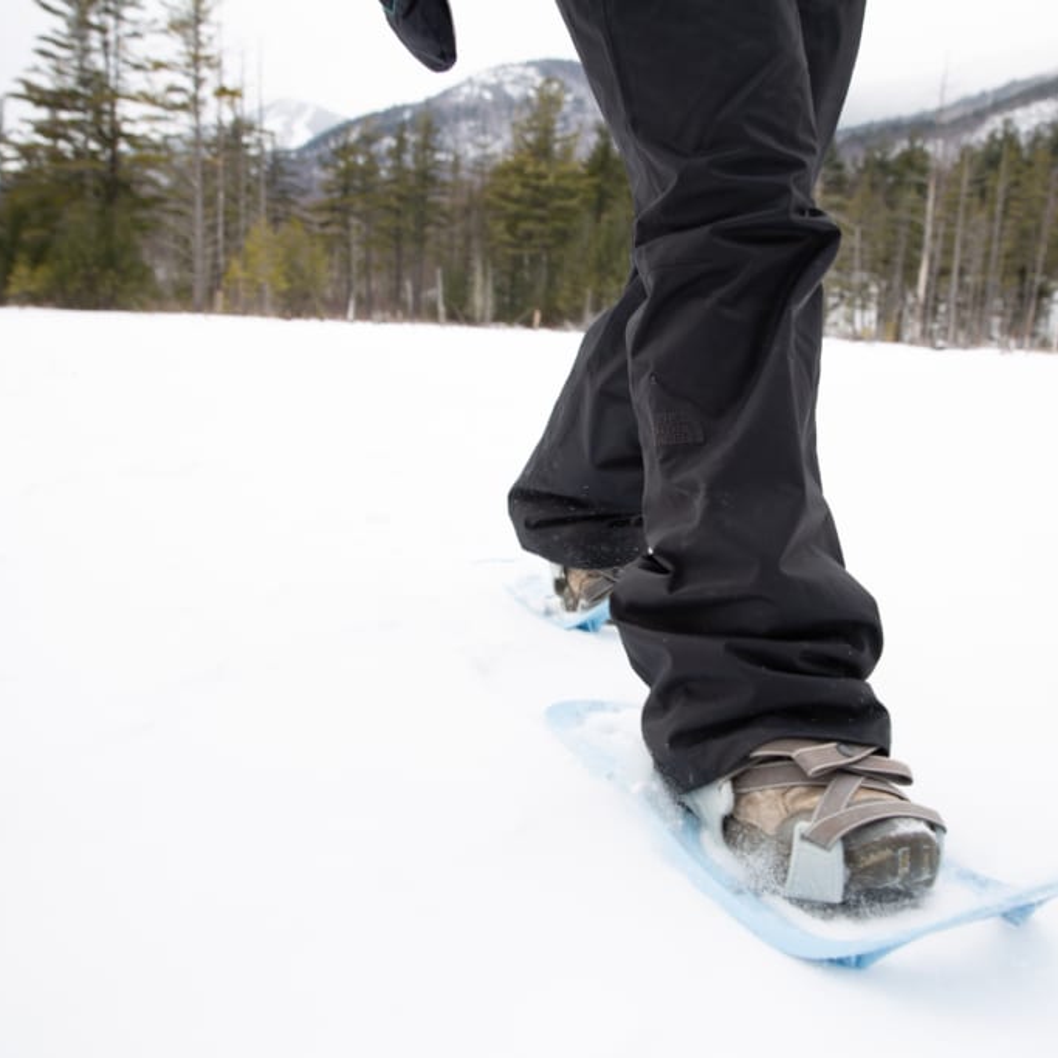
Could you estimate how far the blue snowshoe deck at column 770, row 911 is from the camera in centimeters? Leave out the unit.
85.2
